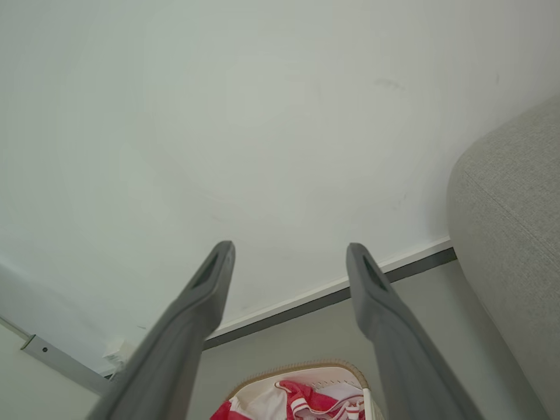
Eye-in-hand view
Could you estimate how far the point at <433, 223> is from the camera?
24.0 inches.
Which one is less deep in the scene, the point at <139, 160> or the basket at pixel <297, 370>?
The basket at pixel <297, 370>.
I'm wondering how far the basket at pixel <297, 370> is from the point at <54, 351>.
27.8 inches.
